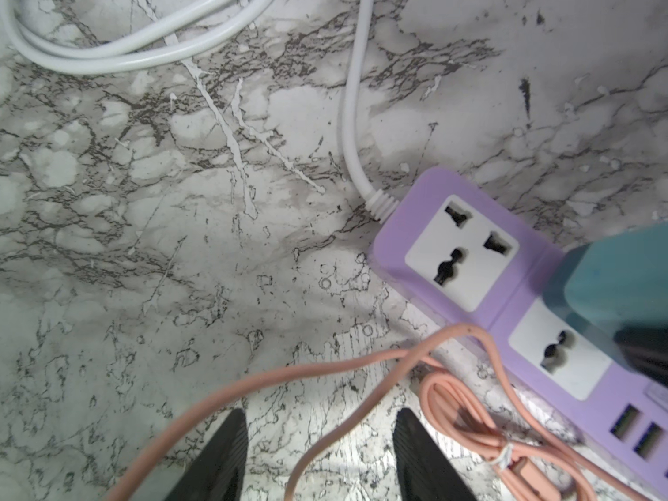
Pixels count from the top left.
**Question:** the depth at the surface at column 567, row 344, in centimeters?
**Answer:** 12.4

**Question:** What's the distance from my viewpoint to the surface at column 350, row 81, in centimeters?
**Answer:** 16.0

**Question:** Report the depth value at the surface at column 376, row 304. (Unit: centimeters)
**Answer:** 14.9

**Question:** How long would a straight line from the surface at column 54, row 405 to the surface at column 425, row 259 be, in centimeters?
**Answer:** 20.4

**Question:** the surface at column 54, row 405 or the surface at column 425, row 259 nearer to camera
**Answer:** surface at column 425, row 259

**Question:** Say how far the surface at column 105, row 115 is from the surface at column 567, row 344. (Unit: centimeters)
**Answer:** 25.1

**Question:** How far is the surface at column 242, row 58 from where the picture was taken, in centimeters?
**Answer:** 16.4

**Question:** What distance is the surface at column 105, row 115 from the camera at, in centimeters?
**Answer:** 16.3

